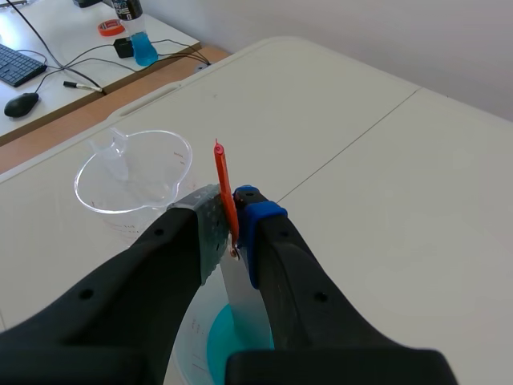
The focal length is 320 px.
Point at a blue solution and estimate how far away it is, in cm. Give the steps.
Location: (145, 52)
Edges: (134, 53), (151, 44)
Apparent size = √((151 − 134)² + (53 − 44)²) = 19 px
Real size ≈ 5.7 cm
Depth = focal length × real size ÷ apparent size = 320 × 5.7 ÷ 19 = 96.0 cm
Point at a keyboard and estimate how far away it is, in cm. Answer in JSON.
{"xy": [18, 68], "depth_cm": 96.2}
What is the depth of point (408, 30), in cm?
53.2
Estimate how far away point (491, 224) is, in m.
0.289
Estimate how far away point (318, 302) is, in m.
0.065
